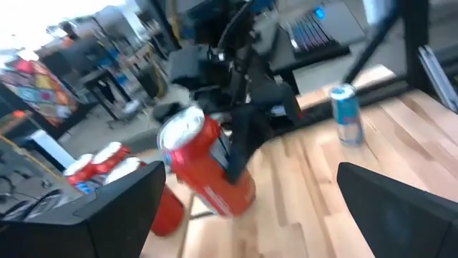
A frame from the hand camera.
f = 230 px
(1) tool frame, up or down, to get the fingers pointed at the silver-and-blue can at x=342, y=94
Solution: down
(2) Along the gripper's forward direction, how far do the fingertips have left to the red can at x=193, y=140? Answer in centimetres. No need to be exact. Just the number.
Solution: 10
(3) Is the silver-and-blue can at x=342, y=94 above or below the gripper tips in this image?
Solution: Above.
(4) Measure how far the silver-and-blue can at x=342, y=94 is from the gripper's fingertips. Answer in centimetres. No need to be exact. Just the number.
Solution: 44
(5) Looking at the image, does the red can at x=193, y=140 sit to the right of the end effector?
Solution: No.
